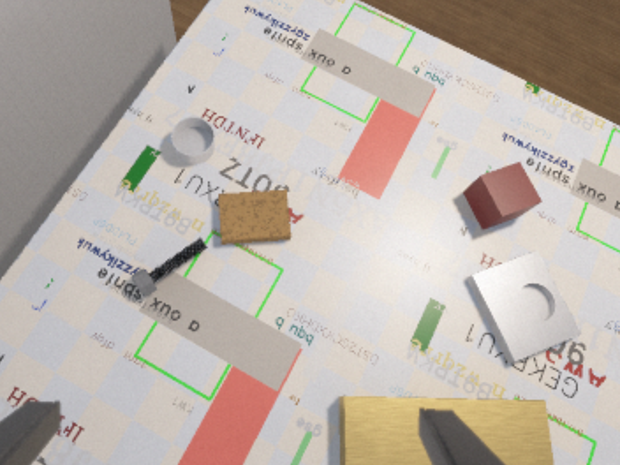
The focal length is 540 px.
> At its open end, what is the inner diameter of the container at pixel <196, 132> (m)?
0.035
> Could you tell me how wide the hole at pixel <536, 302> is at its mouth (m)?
0.032
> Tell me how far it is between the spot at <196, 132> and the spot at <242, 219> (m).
0.094
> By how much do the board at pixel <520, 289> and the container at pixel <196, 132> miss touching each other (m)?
0.244
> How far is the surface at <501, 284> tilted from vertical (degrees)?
90
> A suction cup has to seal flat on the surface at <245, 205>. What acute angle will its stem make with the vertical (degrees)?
0
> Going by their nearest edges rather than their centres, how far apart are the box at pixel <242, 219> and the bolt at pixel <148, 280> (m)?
0.012
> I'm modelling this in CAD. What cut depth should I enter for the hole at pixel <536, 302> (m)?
0.008
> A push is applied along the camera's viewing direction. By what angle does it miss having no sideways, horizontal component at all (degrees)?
19
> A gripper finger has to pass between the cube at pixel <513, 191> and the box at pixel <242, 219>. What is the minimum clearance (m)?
0.160
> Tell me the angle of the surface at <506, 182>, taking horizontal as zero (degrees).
0
